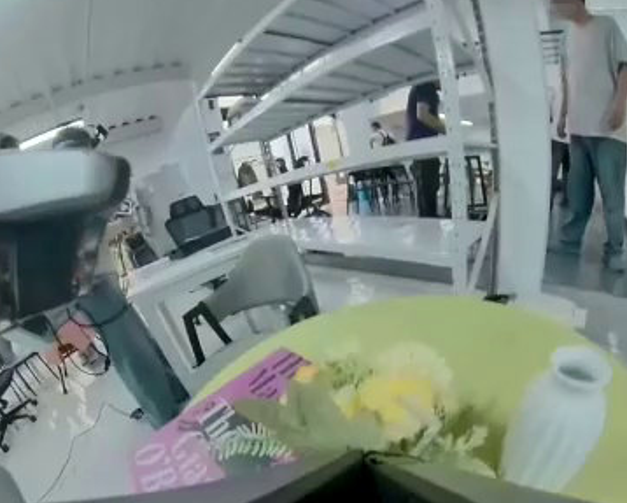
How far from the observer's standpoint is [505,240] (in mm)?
1107

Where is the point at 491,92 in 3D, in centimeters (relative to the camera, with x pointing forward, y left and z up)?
(104.1, -78.3, 80.6)

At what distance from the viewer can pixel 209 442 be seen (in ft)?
0.729

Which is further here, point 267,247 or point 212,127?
point 212,127

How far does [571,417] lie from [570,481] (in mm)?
104

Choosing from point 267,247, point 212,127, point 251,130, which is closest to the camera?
point 267,247

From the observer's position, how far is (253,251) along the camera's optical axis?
110.8cm

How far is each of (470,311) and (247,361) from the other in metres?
0.384

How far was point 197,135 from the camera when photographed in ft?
18.039

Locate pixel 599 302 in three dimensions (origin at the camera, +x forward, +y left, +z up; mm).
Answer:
(892, -1492, -170)

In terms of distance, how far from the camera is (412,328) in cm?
38.6

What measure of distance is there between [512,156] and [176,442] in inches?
56.35

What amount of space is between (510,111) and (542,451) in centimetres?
132.6

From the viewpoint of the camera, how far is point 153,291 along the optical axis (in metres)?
0.985

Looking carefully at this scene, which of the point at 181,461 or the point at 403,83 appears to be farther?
the point at 403,83

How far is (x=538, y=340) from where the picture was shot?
10.65 inches

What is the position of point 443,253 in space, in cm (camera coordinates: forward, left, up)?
(95.1, -49.9, 0.9)

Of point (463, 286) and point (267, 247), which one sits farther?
point (267, 247)

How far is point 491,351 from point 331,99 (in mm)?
1722

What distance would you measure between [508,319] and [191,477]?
1.541 ft

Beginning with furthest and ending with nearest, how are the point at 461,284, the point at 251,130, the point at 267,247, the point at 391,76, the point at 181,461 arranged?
1. the point at 251,130
2. the point at 391,76
3. the point at 267,247
4. the point at 461,284
5. the point at 181,461

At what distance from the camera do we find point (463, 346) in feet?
1.014

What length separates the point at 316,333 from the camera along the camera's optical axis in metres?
0.437
